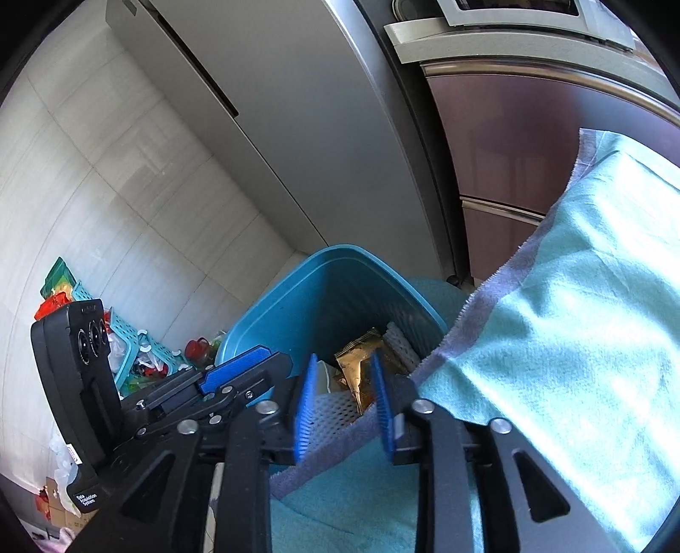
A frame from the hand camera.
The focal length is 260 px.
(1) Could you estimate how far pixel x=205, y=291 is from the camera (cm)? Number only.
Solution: 117.2
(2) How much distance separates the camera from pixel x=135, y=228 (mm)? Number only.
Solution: 831
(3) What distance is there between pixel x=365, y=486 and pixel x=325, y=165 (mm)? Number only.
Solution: 668
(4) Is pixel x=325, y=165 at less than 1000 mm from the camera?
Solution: yes
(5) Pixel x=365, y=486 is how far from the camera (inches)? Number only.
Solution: 3.4
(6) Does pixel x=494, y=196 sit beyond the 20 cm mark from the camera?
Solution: yes
